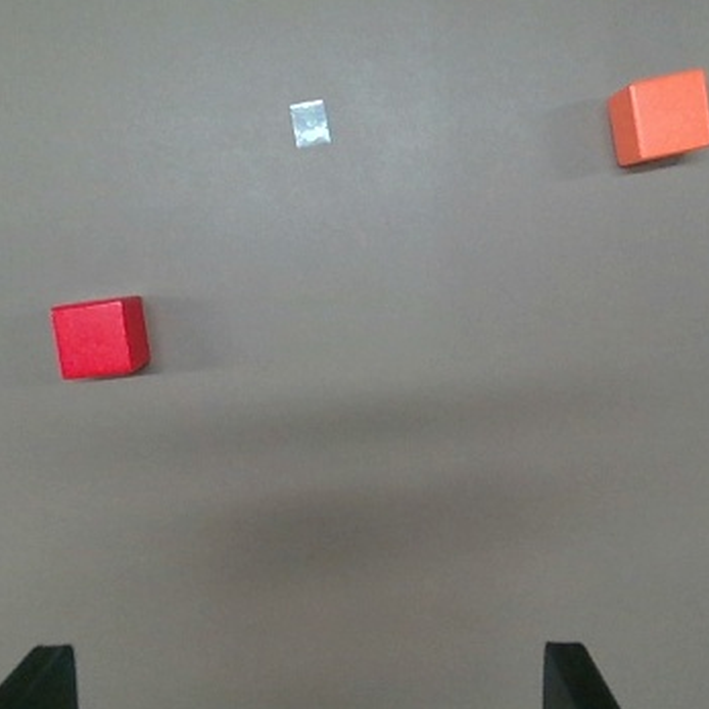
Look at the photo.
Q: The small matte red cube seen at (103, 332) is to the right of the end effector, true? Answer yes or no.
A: No
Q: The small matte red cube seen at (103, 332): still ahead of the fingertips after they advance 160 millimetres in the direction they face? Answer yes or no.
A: Yes
